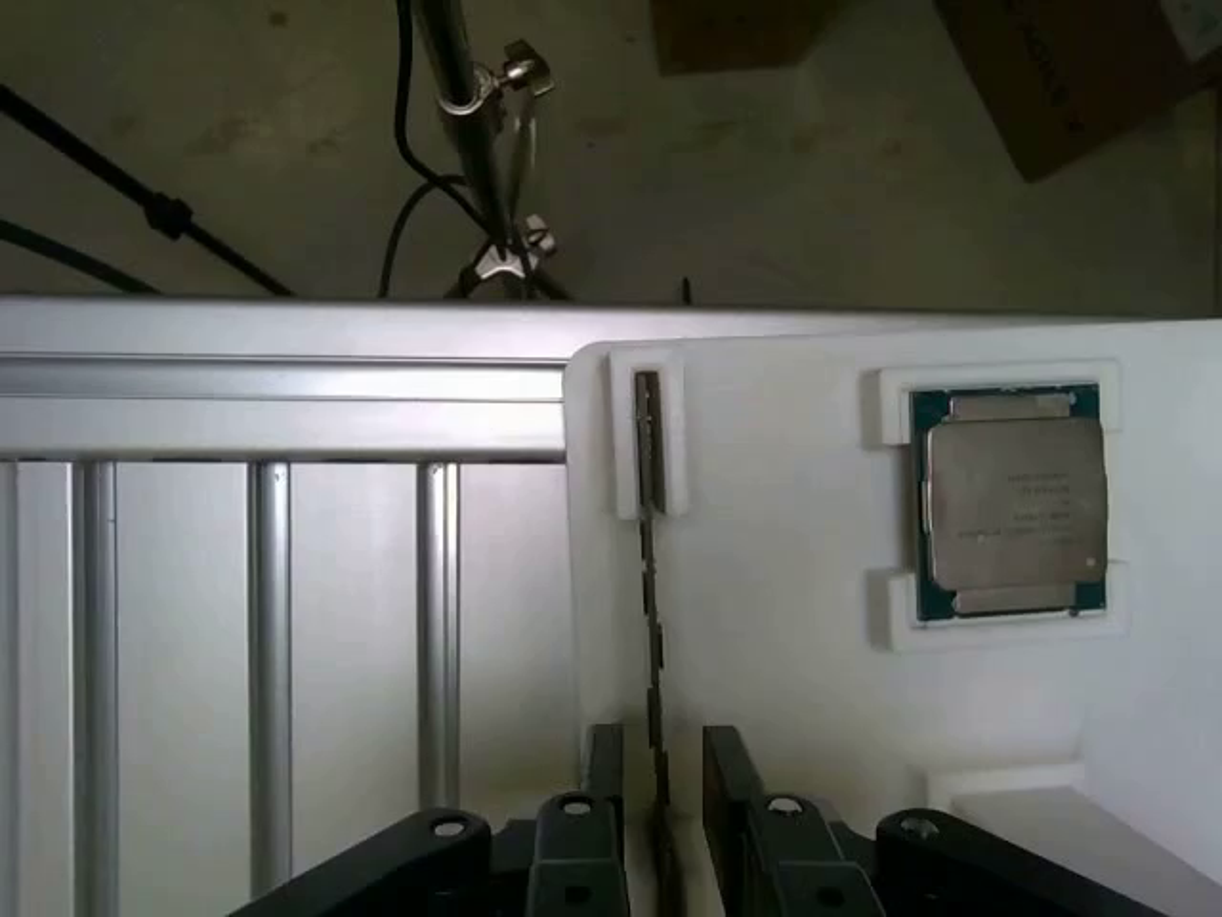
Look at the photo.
Teleop here, how wide is the processor chip at (x=1012, y=539) so I can set the jaws?
About 4.4 cm
